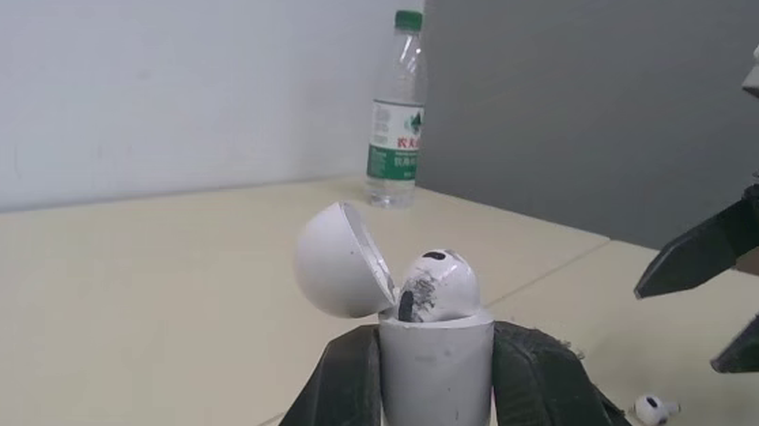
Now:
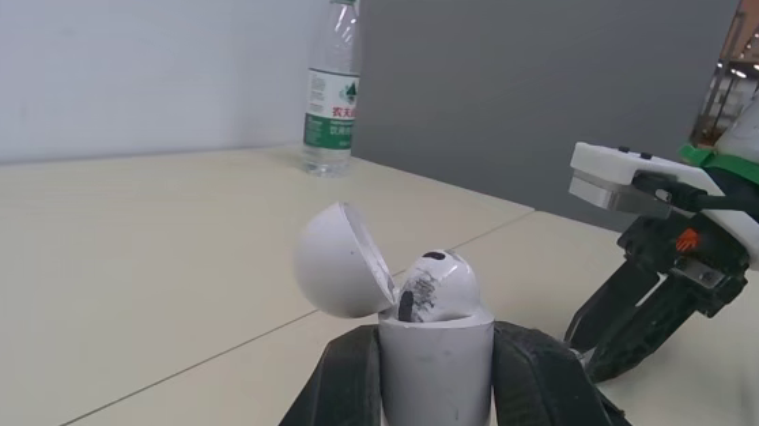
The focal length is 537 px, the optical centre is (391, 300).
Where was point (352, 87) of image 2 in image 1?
[417, 118]
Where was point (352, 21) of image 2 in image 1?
[418, 51]
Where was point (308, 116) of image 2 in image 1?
[371, 147]
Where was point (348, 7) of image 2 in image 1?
[414, 37]
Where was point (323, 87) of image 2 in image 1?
[387, 119]
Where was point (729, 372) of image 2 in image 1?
out of view
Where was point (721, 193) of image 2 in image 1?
out of view
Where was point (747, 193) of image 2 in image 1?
out of view
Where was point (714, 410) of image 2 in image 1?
out of view
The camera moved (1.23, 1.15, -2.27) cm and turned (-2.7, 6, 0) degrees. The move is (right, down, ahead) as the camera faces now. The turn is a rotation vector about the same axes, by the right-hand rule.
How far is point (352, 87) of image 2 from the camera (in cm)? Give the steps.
Same point in image 1: (417, 118)
Lens distortion: small
Without the rotation = (417, 118) rotated by (2.7, -6, 0) degrees = (361, 89)
Shift in x = 361 - 352 = 9 px, too small to triangulate
Depth: about 64.7 cm
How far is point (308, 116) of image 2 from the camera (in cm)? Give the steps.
Same point in image 1: (371, 147)
Lens distortion: small
Without the rotation = (371, 147) rotated by (2.7, -6, 0) degrees = (314, 118)
Shift in x = 314 - 308 = 6 px, too small to triangulate
Depth: about 65.6 cm
